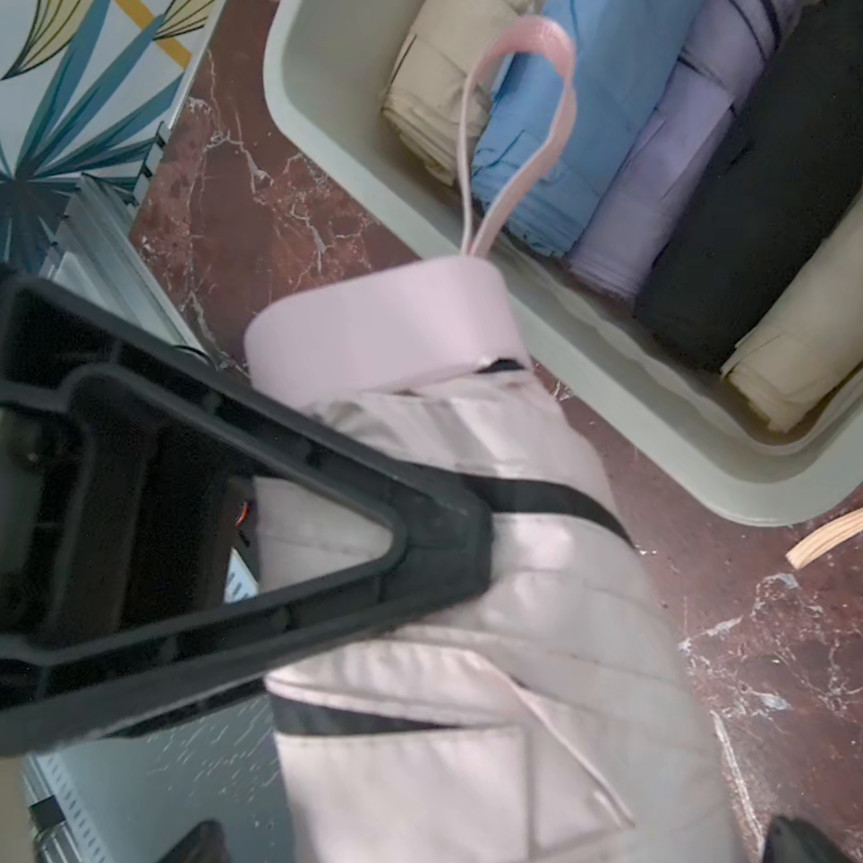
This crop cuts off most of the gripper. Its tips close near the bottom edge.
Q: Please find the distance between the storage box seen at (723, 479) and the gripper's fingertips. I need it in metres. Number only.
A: 0.136
